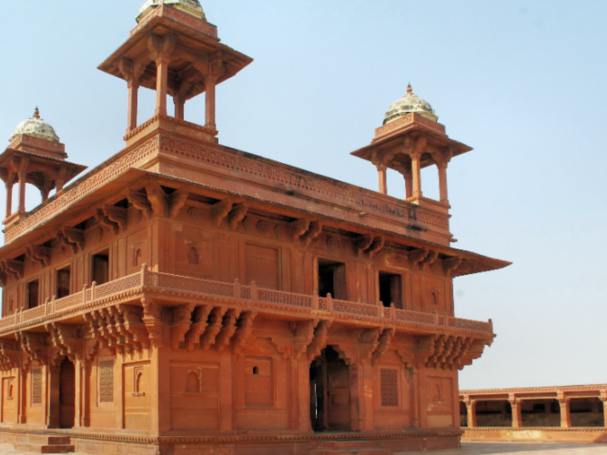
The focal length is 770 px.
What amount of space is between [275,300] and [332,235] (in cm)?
353

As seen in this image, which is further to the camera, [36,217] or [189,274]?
[36,217]

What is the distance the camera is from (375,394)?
20.7 meters

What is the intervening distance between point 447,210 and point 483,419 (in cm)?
1709

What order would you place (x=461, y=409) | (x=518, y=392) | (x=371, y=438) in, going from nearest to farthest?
(x=371, y=438) < (x=518, y=392) < (x=461, y=409)

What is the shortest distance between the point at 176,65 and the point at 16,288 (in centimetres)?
913

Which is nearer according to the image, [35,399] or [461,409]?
[35,399]

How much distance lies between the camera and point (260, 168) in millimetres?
19329

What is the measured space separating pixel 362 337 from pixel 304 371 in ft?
7.31

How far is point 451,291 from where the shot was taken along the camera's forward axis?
24310 millimetres

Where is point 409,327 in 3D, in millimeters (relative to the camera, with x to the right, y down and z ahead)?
(2931, 2743, 21108)

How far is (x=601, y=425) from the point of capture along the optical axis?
111 feet

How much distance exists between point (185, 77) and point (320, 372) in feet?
29.2

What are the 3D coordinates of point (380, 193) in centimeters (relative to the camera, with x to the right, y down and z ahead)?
(232, -102, 2295)

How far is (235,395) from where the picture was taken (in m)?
17.5

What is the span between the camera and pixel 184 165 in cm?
1755

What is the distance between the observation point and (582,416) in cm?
3437

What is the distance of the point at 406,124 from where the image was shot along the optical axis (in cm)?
2437

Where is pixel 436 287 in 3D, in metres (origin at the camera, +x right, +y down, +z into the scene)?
(4.11, 1.84, 23.73)

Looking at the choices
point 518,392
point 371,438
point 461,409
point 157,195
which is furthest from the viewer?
point 461,409

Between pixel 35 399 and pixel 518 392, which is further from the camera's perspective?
pixel 518 392

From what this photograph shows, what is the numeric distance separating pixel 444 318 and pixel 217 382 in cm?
817

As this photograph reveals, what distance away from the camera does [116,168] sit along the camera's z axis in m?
18.5
